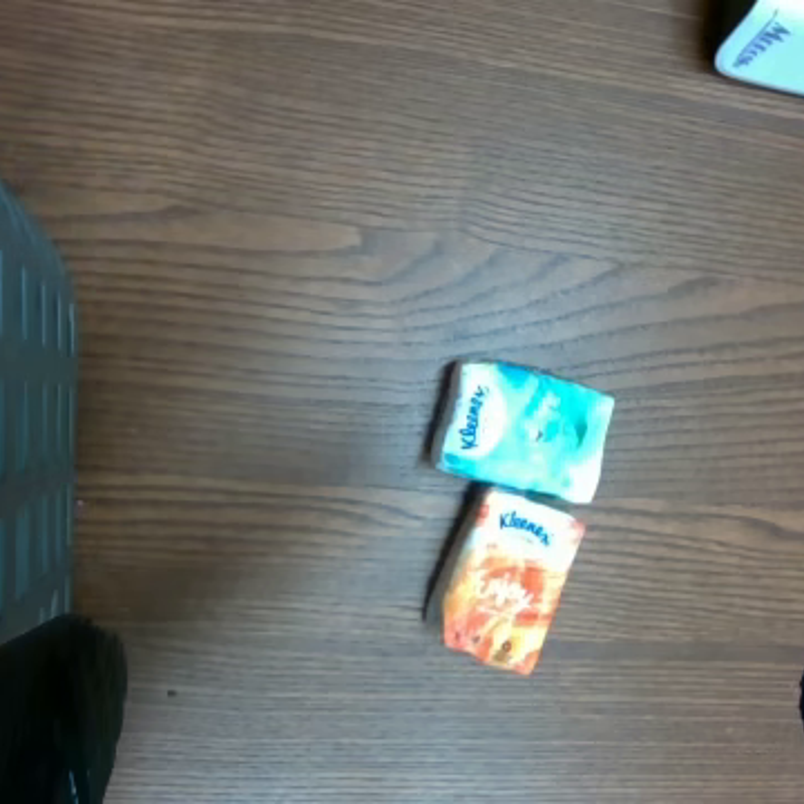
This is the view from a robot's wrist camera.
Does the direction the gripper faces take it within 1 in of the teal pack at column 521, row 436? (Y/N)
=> N
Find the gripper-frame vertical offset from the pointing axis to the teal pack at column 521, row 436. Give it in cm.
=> Down by 8.5 cm
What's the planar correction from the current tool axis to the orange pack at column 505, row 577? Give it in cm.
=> Right by 2.2 cm, then down by 14.3 cm
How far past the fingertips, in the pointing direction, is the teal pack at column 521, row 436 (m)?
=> 0.217 m
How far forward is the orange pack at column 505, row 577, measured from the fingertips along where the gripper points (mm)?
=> 190 mm
